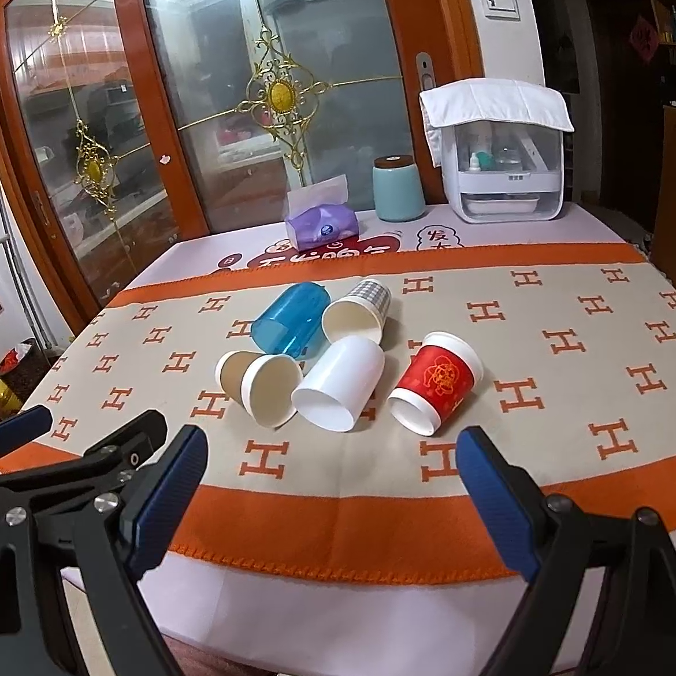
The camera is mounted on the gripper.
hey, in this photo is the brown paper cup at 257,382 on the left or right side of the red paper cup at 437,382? Left.
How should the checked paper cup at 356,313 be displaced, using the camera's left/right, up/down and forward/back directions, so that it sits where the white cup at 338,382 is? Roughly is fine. 22 millimeters left; 66 millimeters down; 81 millimeters back.
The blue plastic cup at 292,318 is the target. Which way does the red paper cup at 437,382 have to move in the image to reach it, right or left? Left.
